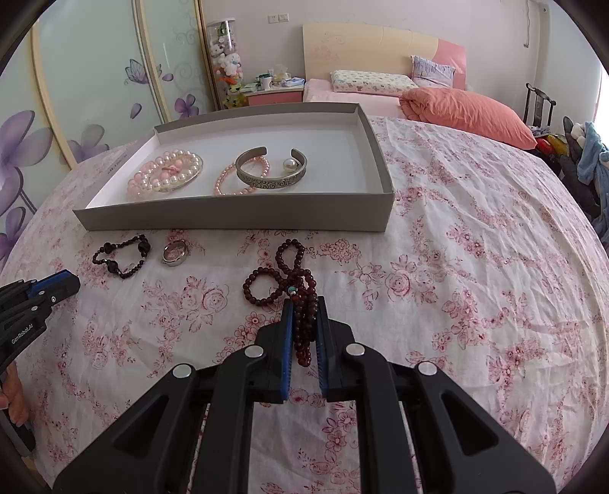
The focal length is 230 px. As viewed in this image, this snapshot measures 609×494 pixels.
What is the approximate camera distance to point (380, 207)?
0.464 ft

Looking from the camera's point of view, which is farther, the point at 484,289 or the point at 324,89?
the point at 324,89

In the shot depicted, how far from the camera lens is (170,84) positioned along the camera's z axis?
1.14 metres

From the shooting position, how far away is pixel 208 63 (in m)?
1.50

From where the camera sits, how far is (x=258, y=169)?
22.1 cm

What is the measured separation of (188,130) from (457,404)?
0.41 meters

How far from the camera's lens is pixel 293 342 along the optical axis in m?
0.11

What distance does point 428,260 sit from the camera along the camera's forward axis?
0.14 meters

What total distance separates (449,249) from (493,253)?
0.04 metres

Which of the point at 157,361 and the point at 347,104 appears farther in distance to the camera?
the point at 347,104

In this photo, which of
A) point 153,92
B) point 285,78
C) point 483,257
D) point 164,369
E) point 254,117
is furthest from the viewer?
point 285,78

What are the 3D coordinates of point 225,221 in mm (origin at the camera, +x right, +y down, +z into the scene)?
(-56, -18, 162)

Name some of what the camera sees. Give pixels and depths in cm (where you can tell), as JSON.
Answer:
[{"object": "metal ring", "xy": [175, 253]}, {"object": "silver cuff", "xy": [270, 177]}, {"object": "dark red bead string", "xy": [301, 289]}, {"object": "grey tray", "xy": [236, 219], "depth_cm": 15.9}, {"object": "bed", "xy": [380, 105], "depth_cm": 117.5}, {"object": "black bead bracelet", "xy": [122, 255]}]

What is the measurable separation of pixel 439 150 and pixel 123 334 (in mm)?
370

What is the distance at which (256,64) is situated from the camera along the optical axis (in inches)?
62.61

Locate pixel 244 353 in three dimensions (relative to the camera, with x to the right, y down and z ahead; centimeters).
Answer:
(-2.0, 3.7, 7.3)

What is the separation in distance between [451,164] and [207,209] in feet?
0.85

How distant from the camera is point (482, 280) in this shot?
0.419ft
